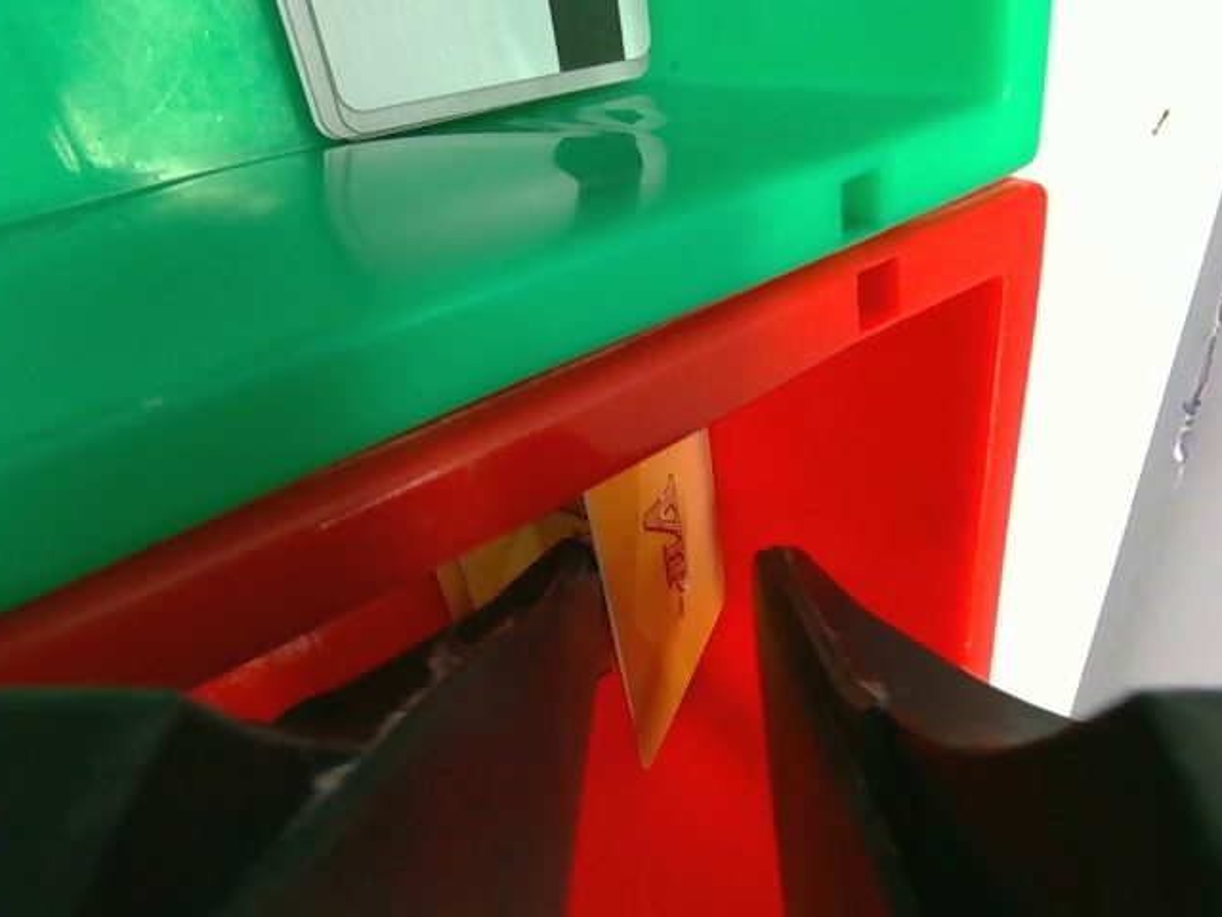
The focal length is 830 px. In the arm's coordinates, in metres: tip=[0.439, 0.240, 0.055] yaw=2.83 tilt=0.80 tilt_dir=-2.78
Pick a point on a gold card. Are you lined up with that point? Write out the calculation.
Gold card: at (655, 640)
Where the gripper would land, going straight down: (672, 552)
Gap right in the image ≈ -0.007 m
Gap up in the image ≈ -0.015 m
Image right, in the arm's axes = (cos(yaw), sin(yaw)) = (cos(2.83), sin(2.83)) = (-0.952, 0.307)
Image up, in the arm's axes = (-sin(yaw), cos(yaw)) = (-0.307, -0.952)
Move = gap right × image right + gap up × image up = -0.007 × (-0.952, 0.307) + (-0.015) × (-0.307, -0.952) = (0.011, 0.012) m
Goal = tip + move = (0.439, 0.240) + (0.011, 0.012) = (0.450, 0.252) m
Distance to move = √(0.011² + 0.012²) = 0.016 m
Lined up (within 0.02 m)? 0.016 < 0.02, so yes
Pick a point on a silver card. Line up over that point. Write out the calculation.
Silver card: at (461, 48)
Where the gripper would land, going straight down: (672, 552)
Gap right in the image ≈ -0.021 m
Gap up in the image ≈ 0.082 m
Image right, in the arm's axes = (cos(yaw), sin(yaw)) = (cos(2.83), sin(2.83)) = (-0.952, 0.307)
Image up, in the arm's axes = (-sin(yaw), cos(yaw)) = (-0.307, -0.952)
Move = gap right × image right + gap up × image up = -0.021 × (-0.952, 0.307) + 0.082 × (-0.307, -0.952) = (-0.005, -0.085) m
Goal = tip + move = (0.439, 0.240) + (-0.005, -0.085) = (0.434, 0.155) m
Distance to move = √((-0.005)² + (-0.085)²) = 0.085 m
Lined up before the move (within 0.02 m)? 0.085 ≥ 0.02, so no
